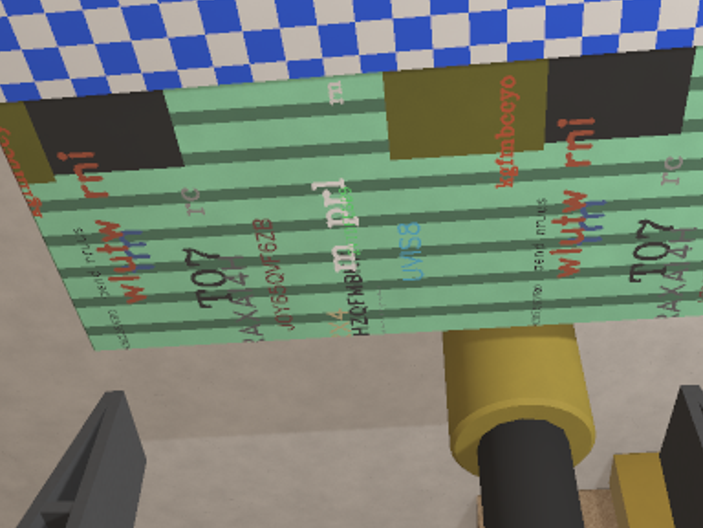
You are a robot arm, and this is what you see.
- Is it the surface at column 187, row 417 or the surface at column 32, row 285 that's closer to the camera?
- the surface at column 32, row 285
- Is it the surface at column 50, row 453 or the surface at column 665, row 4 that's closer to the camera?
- the surface at column 665, row 4
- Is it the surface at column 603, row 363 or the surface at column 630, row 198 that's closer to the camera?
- the surface at column 630, row 198
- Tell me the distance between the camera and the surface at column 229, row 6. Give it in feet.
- 1.3ft
